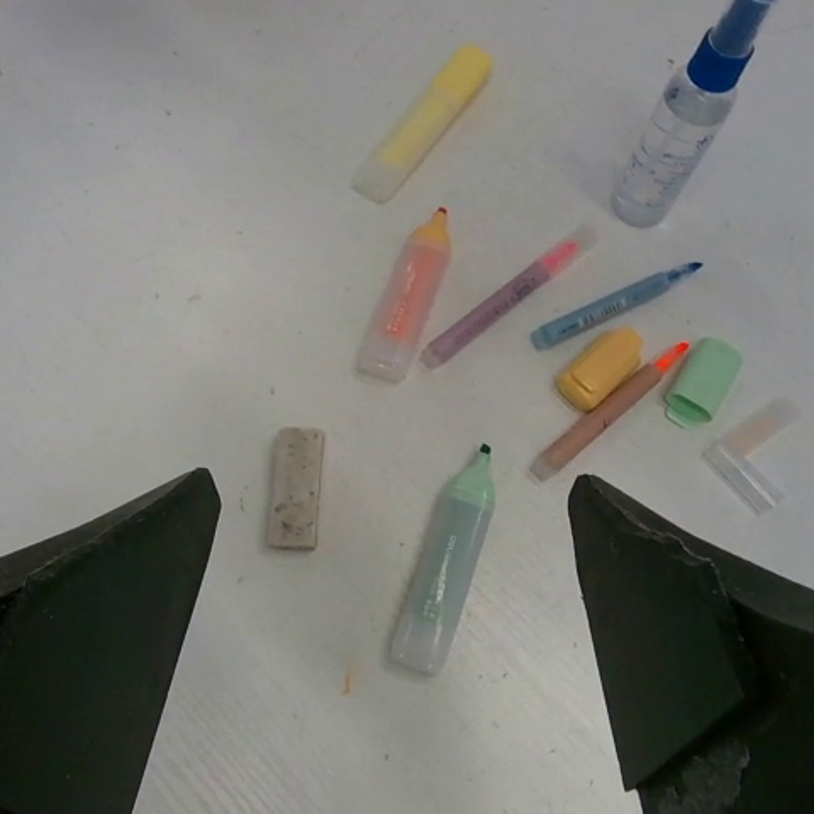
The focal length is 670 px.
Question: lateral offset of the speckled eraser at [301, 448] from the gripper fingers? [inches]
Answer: Left by 1.9 in

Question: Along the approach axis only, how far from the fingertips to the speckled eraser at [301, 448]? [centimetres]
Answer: About 9.7 cm

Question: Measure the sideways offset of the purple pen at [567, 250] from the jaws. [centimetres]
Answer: Right by 8.4 cm

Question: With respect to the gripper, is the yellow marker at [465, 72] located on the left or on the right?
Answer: Right

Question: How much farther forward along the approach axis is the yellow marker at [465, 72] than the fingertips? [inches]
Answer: About 12.4 in

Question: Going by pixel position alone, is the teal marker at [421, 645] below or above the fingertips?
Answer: Below

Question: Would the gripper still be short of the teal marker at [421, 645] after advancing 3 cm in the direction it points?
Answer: No

